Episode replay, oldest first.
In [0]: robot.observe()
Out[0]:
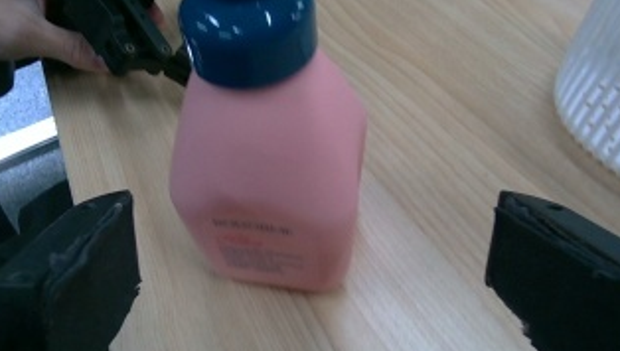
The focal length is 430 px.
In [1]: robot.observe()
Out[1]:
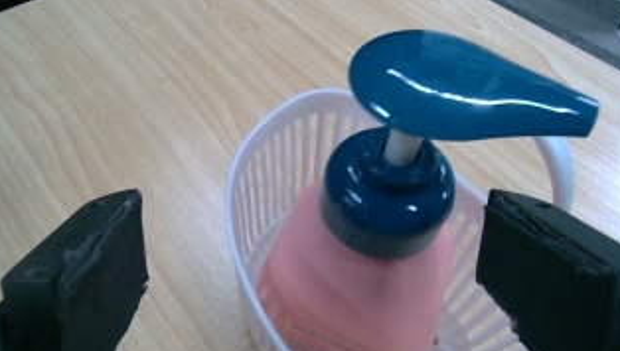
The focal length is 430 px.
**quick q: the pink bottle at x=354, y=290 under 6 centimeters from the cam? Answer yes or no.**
No.

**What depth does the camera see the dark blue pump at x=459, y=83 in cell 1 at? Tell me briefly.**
8.9 centimeters, roughly.

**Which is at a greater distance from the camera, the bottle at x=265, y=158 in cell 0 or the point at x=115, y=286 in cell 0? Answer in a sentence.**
The farther one is the bottle at x=265, y=158 in cell 0.

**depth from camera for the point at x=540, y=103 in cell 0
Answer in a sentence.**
The point at x=540, y=103 in cell 0 sits about 26.1 centimeters away.

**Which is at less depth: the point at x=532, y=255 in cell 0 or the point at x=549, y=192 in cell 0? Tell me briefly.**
Going with the point at x=532, y=255 in cell 0.

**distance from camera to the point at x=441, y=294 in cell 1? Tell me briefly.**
Depth: 14.9 centimeters.

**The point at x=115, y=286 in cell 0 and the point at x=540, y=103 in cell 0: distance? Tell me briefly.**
25.8 centimeters

